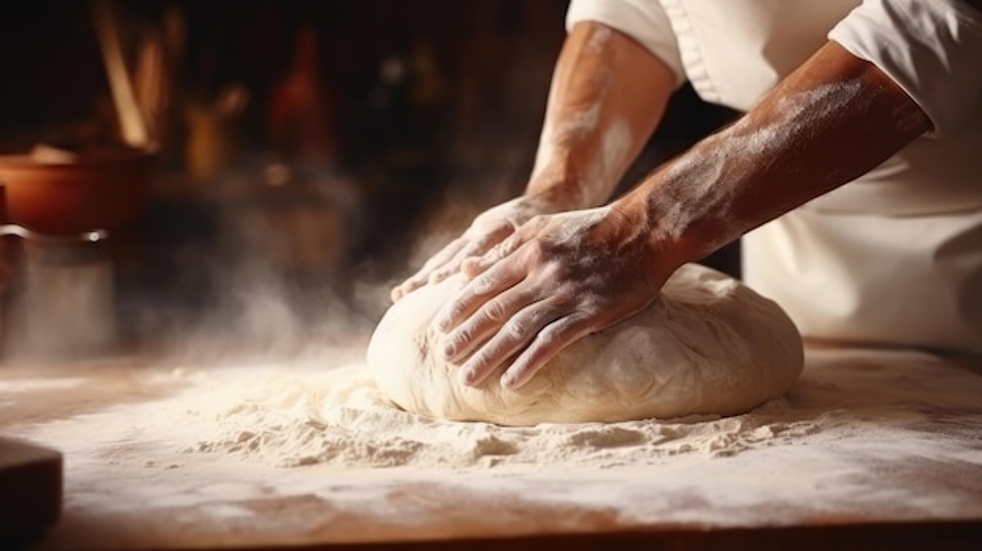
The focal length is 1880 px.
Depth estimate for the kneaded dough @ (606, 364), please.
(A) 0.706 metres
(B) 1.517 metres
B

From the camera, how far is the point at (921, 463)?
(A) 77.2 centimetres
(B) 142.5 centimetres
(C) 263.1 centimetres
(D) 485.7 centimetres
B

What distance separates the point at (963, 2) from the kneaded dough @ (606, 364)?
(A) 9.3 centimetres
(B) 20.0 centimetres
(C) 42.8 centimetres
C

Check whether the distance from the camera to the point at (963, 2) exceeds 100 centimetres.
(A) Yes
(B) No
A

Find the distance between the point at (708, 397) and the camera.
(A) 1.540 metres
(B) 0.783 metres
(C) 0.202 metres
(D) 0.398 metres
A

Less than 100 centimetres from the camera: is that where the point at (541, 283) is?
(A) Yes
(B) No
B

